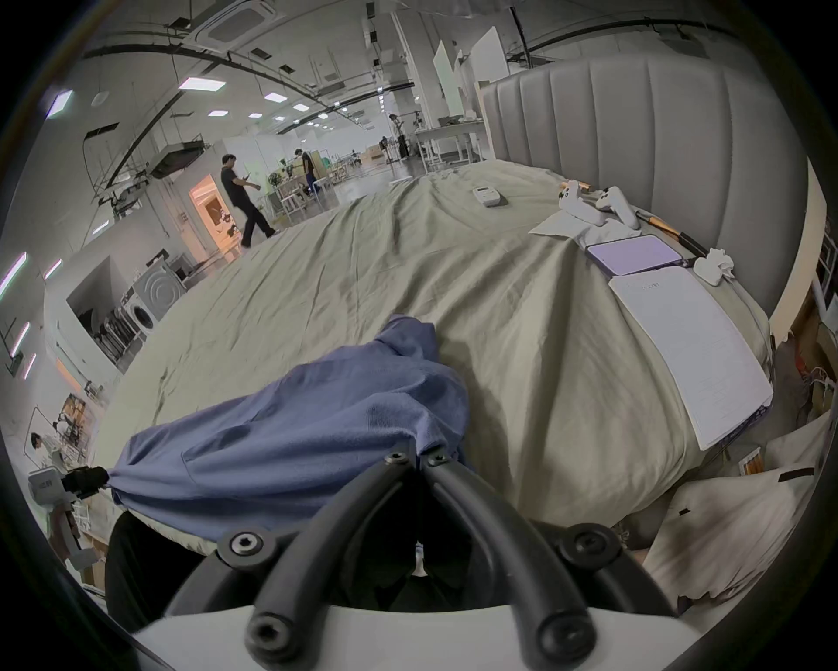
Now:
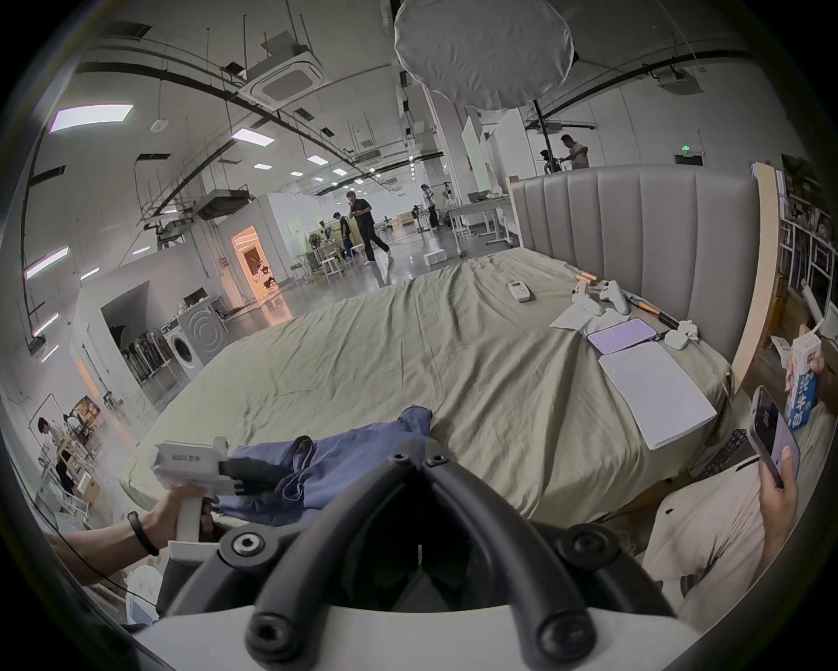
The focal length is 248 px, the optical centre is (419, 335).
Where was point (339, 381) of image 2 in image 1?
[245, 324]
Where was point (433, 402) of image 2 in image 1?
[340, 345]
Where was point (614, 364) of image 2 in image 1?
[632, 290]
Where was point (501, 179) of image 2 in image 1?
[476, 105]
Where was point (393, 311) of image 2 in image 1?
[327, 232]
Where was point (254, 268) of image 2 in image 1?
[216, 218]
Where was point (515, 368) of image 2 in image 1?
[473, 289]
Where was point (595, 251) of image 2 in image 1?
[588, 159]
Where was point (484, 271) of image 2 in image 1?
[445, 181]
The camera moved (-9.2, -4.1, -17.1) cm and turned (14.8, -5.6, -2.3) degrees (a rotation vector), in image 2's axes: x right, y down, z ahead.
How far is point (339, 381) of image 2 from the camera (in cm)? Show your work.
In image 1: (245, 324)
Lens distortion: too large to triangulate
Depth by eye ≈ 59.4 cm
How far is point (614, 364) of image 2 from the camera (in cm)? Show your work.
In image 1: (632, 290)
Lens distortion: too large to triangulate
Depth by eye ≈ 36.3 cm
